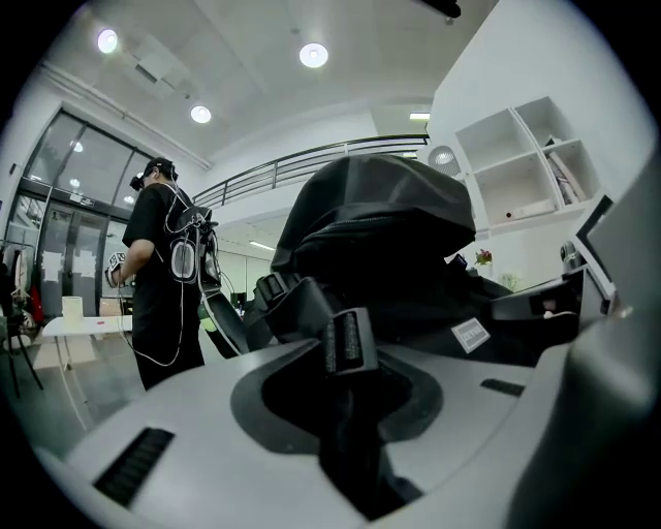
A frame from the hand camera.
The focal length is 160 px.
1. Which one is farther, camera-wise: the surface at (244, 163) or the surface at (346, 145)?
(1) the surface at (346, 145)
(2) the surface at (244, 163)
(2) the surface at (244, 163)
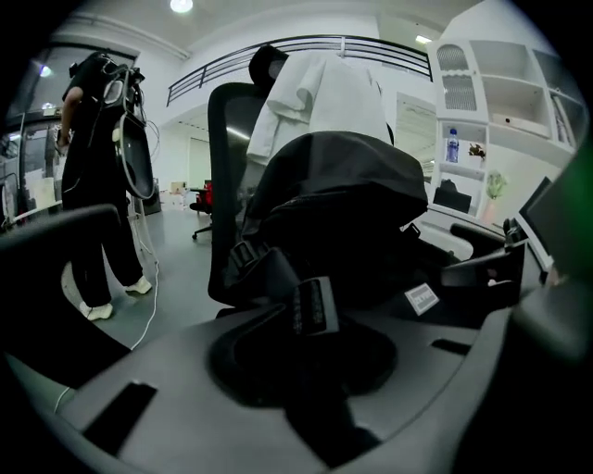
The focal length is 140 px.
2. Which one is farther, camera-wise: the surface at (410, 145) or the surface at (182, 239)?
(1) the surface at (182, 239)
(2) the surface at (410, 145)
(2) the surface at (410, 145)
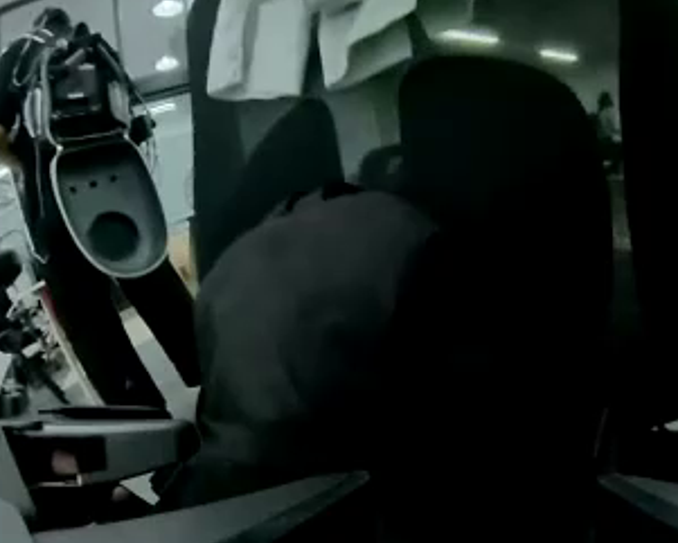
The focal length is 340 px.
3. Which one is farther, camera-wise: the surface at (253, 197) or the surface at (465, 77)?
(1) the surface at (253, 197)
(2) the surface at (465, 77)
(1) the surface at (253, 197)
